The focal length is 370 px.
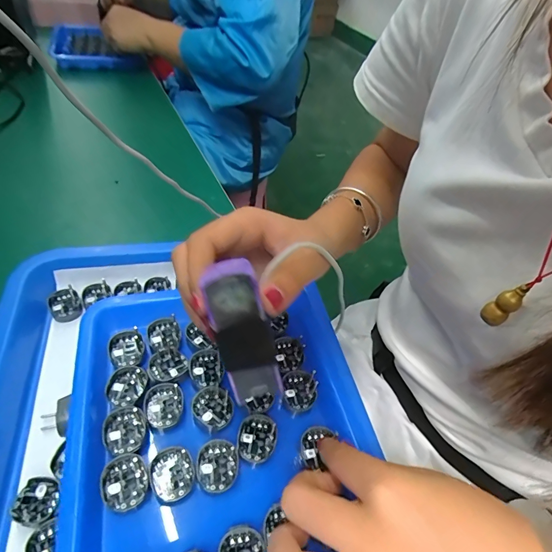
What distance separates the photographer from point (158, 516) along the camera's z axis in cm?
21.0

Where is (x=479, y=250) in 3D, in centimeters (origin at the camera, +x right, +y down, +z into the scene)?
(10.6, -1.3, 18.9)

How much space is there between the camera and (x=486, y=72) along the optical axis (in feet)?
0.61

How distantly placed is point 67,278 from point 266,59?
0.48 metres

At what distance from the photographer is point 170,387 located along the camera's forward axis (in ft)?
0.83

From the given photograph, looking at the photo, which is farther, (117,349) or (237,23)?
(237,23)

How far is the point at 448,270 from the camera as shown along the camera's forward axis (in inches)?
8.27

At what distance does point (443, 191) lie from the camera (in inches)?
8.05

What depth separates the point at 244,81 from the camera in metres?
0.63

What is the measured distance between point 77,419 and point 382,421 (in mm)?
235

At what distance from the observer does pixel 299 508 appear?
0.17 m

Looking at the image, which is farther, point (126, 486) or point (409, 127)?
point (409, 127)

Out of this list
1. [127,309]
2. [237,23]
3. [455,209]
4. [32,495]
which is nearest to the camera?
[455,209]

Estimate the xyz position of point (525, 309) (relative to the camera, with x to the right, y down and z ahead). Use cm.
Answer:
(11.6, 1.6, 16.9)

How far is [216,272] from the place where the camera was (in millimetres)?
179

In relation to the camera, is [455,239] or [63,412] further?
[63,412]

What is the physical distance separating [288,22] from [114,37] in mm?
333

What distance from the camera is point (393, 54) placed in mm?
260

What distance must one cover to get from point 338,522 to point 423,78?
0.27 meters

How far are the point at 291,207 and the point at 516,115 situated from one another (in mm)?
1836

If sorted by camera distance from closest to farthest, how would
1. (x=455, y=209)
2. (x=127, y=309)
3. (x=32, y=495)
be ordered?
(x=455, y=209) → (x=32, y=495) → (x=127, y=309)

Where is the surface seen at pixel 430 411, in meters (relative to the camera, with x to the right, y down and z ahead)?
(0.117, 0.103, 0.277)

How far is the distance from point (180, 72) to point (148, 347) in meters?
0.86
